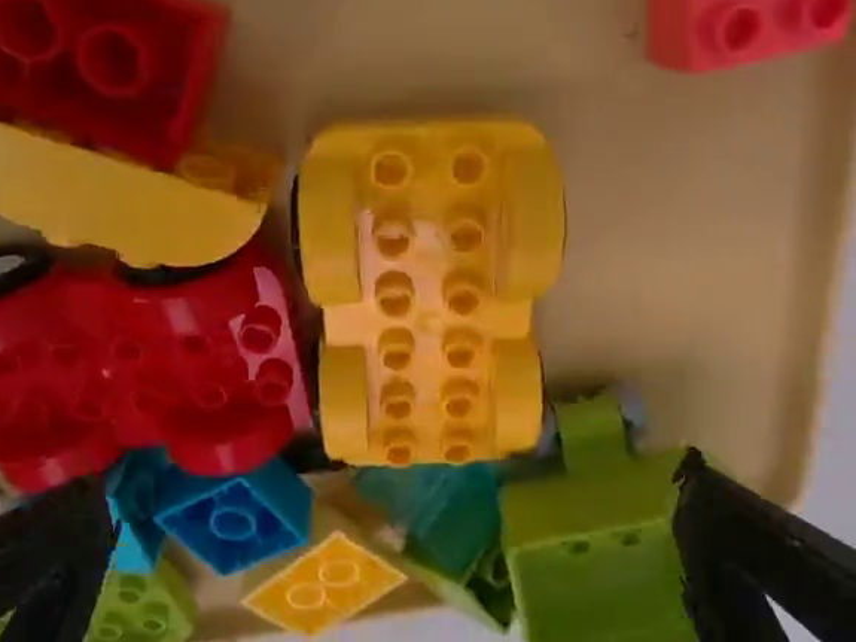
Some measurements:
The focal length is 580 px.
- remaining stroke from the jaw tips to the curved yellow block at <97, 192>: 4.4 cm
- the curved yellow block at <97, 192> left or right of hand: left
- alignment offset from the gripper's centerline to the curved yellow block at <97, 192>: 6.0 cm left, 3.9 cm up
